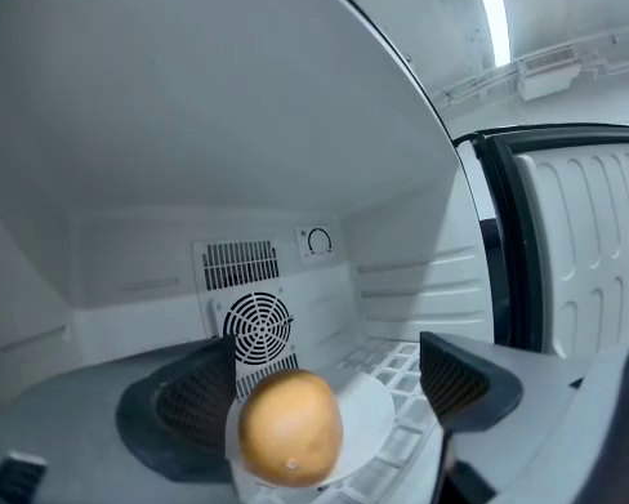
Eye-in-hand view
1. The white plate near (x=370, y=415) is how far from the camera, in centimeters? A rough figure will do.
Roughly 14 centimeters
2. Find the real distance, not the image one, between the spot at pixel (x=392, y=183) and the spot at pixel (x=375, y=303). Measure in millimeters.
Roughly 183 millimeters
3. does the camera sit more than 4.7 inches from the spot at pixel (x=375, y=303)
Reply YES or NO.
YES
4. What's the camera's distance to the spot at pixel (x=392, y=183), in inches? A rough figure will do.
Roughly 8 inches
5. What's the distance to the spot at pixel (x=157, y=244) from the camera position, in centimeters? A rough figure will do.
Roughly 16 centimeters
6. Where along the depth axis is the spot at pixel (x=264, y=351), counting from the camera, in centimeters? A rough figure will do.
Roughly 21 centimeters
